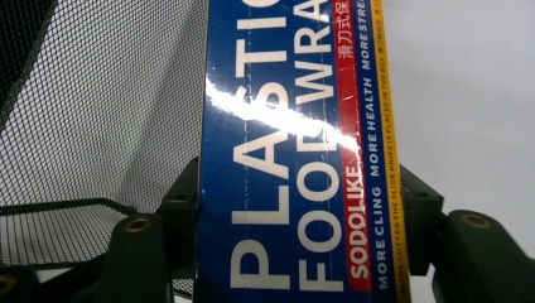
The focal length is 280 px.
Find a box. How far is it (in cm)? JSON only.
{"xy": [302, 229], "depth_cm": 7.2}
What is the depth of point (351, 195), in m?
0.073
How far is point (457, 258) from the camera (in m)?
0.062
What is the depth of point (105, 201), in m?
0.274
